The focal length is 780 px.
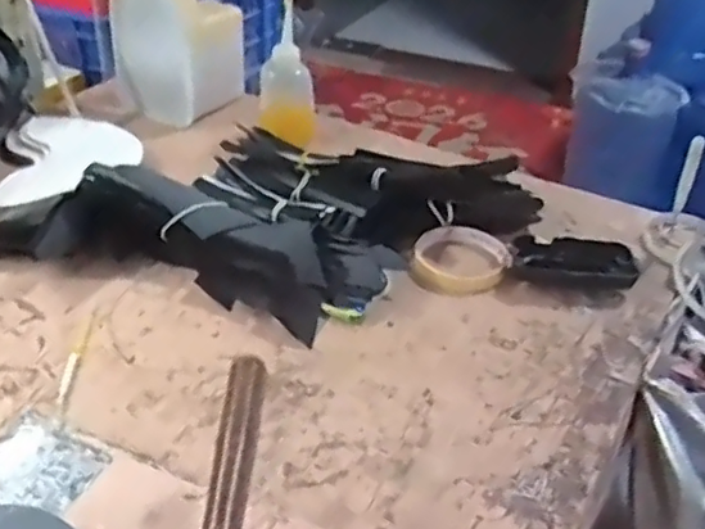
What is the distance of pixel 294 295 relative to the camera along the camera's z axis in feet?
2.12

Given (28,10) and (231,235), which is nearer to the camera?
(231,235)

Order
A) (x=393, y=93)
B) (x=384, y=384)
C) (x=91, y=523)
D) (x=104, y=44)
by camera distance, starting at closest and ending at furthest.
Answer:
(x=91, y=523)
(x=384, y=384)
(x=104, y=44)
(x=393, y=93)

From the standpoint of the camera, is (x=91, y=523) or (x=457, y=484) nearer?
(x=91, y=523)

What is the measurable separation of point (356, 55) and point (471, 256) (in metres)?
2.15

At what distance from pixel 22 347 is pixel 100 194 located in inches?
5.84

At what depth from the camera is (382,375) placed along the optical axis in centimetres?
59.6

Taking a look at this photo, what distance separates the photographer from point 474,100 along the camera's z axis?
2.37 m

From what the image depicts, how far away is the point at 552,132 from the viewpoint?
239.7 cm

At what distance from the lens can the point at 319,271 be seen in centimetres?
64.9

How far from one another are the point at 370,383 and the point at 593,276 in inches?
9.10

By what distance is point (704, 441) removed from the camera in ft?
2.02

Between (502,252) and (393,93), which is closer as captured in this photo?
(502,252)

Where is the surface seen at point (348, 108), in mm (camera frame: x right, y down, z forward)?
(-13, -520, 2586)

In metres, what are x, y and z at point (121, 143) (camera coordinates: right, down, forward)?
(-0.246, -0.129, 0.824)

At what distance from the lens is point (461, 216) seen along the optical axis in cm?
73.0

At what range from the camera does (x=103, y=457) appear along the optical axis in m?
0.50

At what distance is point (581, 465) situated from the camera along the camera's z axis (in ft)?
1.74

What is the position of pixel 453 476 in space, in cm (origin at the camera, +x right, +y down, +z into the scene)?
(6.8, 14.3, 52.1)

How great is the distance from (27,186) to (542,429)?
0.57m

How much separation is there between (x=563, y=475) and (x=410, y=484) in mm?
103

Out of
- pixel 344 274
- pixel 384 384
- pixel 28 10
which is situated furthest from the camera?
pixel 28 10

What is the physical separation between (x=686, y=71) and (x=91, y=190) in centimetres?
145.3
